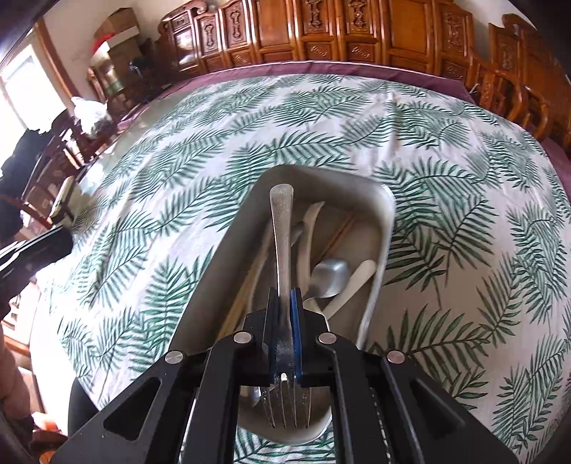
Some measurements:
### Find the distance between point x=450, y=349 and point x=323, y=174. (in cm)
19.9 cm

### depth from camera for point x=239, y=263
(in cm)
19.5 cm

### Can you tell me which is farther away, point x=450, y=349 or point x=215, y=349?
point x=450, y=349

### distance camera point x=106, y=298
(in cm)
22.8 cm

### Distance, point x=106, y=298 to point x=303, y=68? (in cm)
108.4 cm

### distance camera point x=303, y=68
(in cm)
77.6 cm

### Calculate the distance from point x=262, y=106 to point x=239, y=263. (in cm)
34.6 cm

